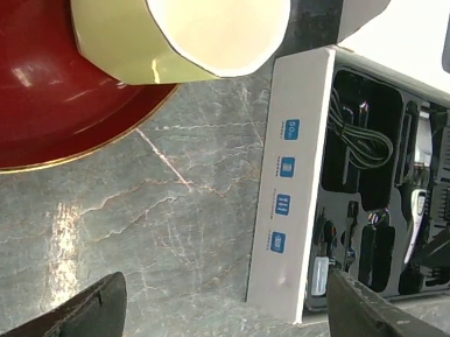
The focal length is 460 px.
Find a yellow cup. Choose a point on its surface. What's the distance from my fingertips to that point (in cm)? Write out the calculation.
Where the fingertips would meet: at (225, 279), depth ≈ 14.9 cm
Yellow cup: at (168, 11), depth ≈ 18.3 cm
Ahead = object depth - fingertip depth = 18.3 - 14.9 = 3.4 cm
Right of the fingertips ≈ -2.3 cm
Down from the fingertips ≈ -10.3 cm
Distance = √(ahead² + right² + down²) = √(3.4² + (-2.3)² + (-10.3)²) = 11.1 cm
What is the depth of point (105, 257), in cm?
30.7
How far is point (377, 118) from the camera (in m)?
0.420
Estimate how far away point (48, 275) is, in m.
0.286
